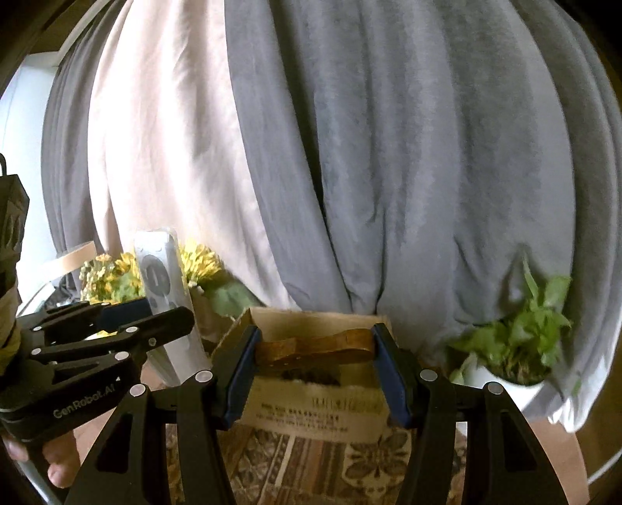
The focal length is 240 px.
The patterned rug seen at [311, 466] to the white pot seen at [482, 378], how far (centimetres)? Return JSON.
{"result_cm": 26.2}
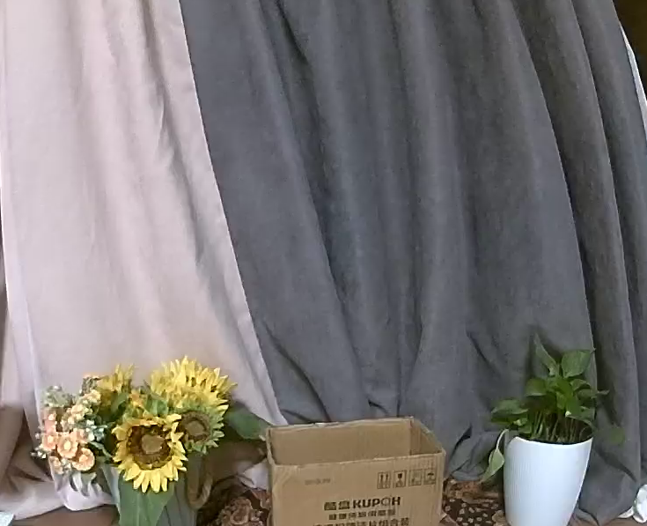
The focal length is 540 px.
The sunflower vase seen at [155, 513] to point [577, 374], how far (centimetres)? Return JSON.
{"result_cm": 62.2}
